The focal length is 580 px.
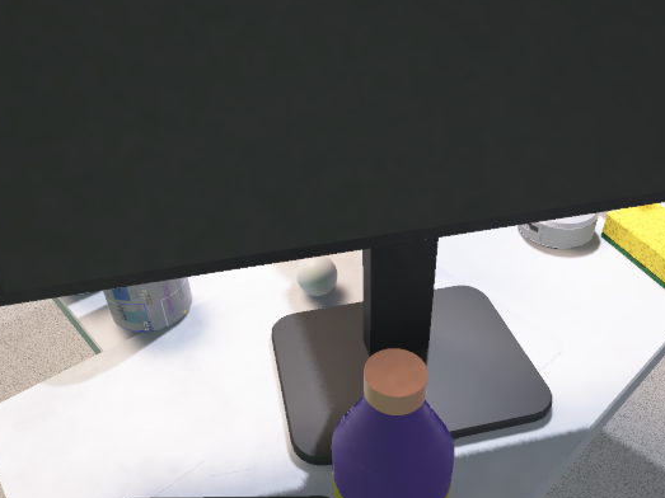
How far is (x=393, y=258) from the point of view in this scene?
0.456 meters

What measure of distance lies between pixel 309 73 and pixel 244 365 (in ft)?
0.946

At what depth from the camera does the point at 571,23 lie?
0.364 m

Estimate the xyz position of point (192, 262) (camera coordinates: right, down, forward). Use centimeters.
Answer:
(-9.8, 0.9, 40.5)

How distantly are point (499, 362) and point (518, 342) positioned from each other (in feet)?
0.113

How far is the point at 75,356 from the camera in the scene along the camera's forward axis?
5.247 ft

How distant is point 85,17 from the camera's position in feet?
0.994

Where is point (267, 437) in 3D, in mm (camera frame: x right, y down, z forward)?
(-52, 152, 465)

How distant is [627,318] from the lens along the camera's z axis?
0.564m

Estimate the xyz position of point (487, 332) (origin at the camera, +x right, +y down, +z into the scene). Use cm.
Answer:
(14.4, 7.8, 53.9)

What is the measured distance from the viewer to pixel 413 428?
275 millimetres

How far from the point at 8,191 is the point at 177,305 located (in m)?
0.240

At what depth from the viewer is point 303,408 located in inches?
18.70

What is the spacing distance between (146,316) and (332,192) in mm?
257

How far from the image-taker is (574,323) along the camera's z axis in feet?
1.838

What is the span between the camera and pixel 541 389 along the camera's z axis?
1.585 ft
